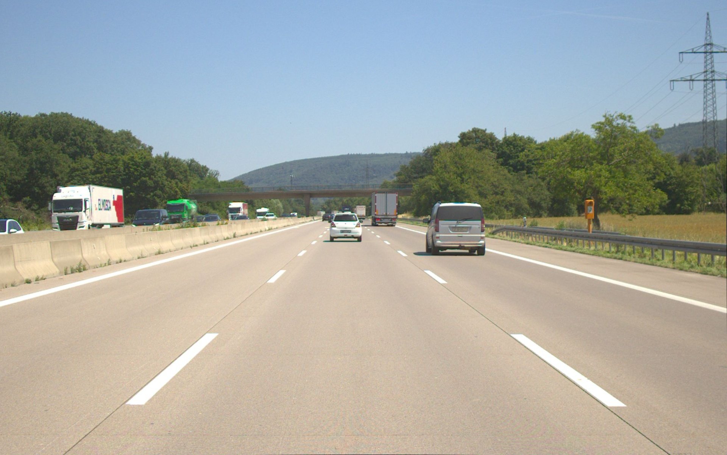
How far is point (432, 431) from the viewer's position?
8994 millimetres

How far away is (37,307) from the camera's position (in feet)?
65.6

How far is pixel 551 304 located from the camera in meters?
21.1

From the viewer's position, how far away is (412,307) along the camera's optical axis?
2044 cm

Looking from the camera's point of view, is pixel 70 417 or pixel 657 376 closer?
pixel 70 417

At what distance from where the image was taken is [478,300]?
874 inches

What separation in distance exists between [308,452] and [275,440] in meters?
0.53

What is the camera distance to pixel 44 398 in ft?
34.2

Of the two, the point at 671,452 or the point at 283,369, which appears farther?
the point at 283,369

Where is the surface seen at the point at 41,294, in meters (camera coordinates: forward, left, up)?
(23.26, 5.74, -1.28)

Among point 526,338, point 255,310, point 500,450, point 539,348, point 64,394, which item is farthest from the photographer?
point 255,310

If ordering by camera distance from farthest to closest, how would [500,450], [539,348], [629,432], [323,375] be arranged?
[539,348] > [323,375] > [629,432] > [500,450]

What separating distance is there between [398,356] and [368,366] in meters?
0.99

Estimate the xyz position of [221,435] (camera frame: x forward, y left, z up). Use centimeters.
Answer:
(879, 94, -143)

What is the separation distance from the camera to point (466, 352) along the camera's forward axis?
554 inches

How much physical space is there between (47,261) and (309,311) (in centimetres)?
1164

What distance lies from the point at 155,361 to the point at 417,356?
2740mm

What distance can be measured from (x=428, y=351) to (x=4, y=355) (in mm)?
4507

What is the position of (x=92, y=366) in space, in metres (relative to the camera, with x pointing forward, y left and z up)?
(12.61, 2.61, -1.39)

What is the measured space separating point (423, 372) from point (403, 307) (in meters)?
8.41

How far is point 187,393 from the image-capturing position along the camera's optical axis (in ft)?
35.5

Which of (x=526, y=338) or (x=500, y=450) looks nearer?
(x=500, y=450)

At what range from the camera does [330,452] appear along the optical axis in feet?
26.9
